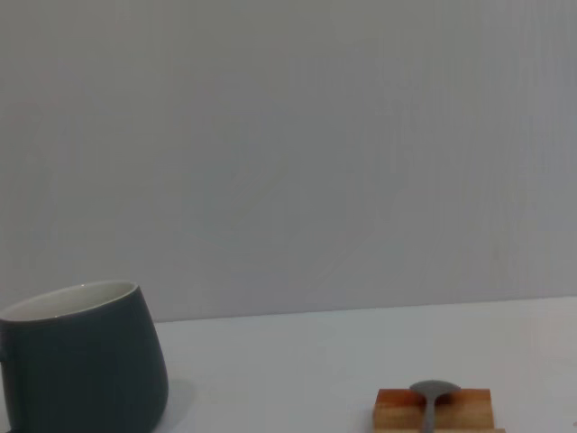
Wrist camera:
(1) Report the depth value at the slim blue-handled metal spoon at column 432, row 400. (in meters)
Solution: 0.31 m
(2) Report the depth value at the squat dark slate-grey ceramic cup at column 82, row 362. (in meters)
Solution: 0.31 m
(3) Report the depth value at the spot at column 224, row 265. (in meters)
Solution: 0.54 m
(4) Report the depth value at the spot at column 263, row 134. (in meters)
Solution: 0.51 m
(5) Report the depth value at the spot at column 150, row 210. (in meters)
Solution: 0.54 m
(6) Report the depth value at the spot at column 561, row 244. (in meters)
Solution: 0.50 m
